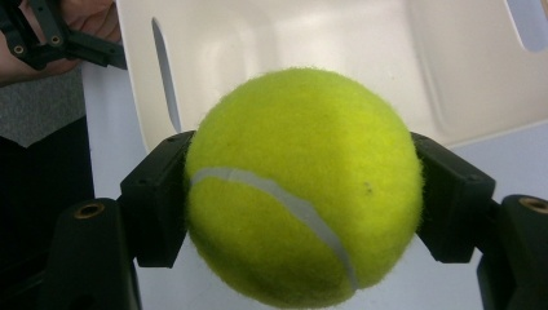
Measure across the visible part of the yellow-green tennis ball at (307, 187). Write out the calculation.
Actual size ≈ 6.2 cm
Edge pixels: (190, 187), (420, 187)
Size in pixels = 420 − 190 = 230 px
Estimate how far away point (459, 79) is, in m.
0.271
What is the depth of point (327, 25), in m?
0.292
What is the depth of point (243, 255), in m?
0.067
